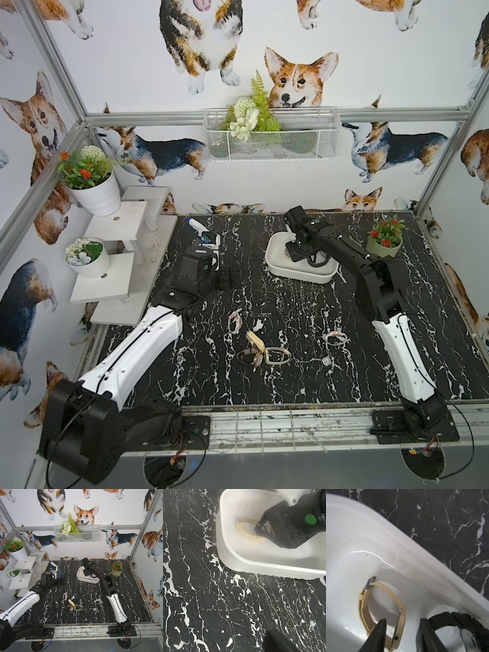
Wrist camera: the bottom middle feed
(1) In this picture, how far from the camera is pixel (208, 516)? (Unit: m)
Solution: approximately 0.369 m
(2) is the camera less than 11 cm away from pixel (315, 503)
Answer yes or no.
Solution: no
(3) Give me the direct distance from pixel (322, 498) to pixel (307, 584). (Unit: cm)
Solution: approximately 20.1 cm
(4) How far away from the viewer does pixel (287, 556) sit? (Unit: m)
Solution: approximately 0.415 m
